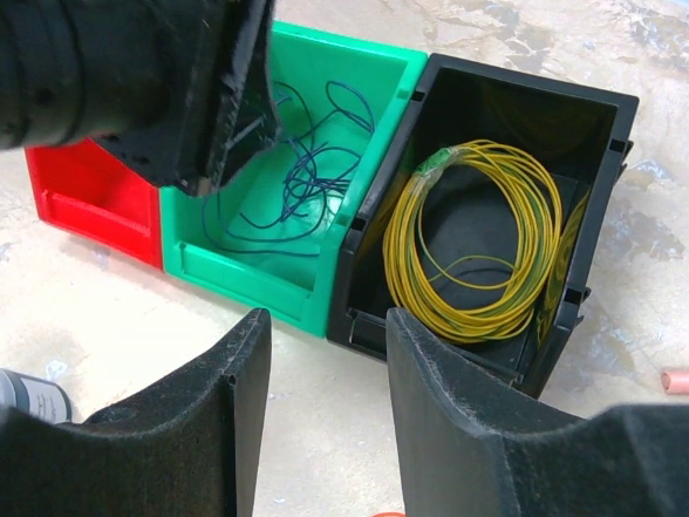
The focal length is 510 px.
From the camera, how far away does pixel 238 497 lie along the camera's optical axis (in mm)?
94

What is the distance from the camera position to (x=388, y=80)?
333 millimetres

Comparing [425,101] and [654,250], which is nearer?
[425,101]

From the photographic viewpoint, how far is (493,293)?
0.323 metres

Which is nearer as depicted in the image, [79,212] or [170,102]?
[170,102]

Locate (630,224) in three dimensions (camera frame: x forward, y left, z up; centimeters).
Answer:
(33.3, -18.6, 2.2)

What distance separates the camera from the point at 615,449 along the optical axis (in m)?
0.035

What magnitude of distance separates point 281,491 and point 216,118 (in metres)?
0.219

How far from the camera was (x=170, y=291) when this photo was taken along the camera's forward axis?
0.367 meters

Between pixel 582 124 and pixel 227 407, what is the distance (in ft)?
0.941

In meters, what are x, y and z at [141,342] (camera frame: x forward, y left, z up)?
(0.355, 0.144, -0.060)

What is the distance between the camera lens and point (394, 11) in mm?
441

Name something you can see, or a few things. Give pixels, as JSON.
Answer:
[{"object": "black bin", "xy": [594, 140]}]

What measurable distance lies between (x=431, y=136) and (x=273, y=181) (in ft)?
0.416

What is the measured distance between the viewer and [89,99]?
6.31 inches

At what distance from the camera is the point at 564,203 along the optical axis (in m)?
0.342

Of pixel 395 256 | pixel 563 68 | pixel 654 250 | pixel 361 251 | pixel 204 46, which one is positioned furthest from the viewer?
pixel 563 68

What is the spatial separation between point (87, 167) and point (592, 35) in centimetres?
40.4
